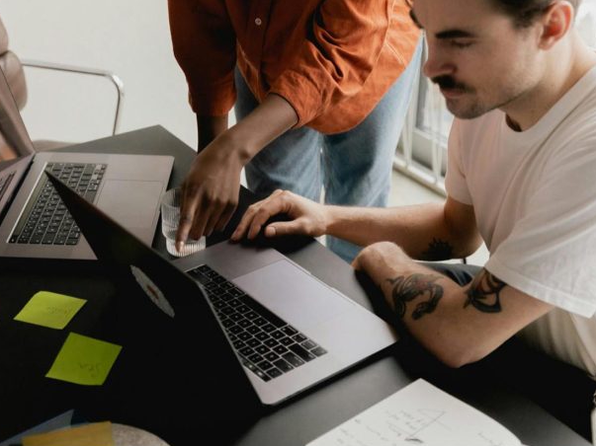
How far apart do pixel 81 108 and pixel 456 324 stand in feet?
7.33

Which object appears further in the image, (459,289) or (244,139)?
(244,139)

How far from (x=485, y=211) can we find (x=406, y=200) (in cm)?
160

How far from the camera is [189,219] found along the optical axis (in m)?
1.17

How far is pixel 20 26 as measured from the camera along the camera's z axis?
8.32 feet

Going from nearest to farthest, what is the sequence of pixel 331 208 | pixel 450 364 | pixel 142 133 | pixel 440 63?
pixel 450 364 < pixel 440 63 < pixel 331 208 < pixel 142 133

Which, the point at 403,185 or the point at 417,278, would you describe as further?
the point at 403,185

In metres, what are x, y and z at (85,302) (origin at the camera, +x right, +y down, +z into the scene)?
(-0.35, 0.13, 1.13)

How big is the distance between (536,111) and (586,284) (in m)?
0.32

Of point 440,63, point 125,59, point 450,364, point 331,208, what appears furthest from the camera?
point 125,59

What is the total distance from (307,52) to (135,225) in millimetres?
495

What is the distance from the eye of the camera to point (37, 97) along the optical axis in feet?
8.88

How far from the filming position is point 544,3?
3.29ft

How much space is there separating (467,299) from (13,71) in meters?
1.79

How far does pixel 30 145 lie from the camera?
1.60 m

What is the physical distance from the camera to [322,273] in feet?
3.89

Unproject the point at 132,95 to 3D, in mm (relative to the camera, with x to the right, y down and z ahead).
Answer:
(-703, -545, 2902)

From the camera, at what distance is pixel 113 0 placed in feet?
8.80

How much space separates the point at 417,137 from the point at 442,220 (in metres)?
1.66

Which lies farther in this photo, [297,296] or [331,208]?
[331,208]

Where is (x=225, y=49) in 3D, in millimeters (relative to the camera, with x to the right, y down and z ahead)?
(-177, -426, 1684)

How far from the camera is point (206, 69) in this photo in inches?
66.9

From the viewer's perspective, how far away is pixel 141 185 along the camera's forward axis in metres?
1.47
